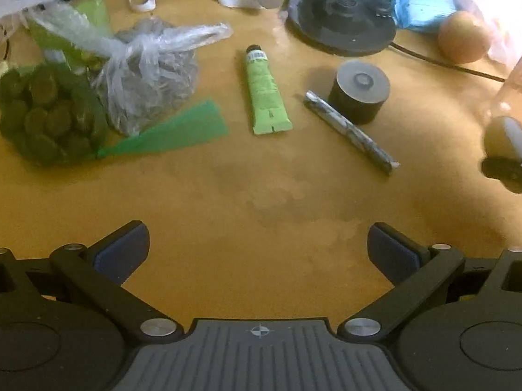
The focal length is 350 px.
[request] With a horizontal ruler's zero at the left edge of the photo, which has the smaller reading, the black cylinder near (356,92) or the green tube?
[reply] The green tube.
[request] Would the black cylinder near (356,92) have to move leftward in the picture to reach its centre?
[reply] Yes.
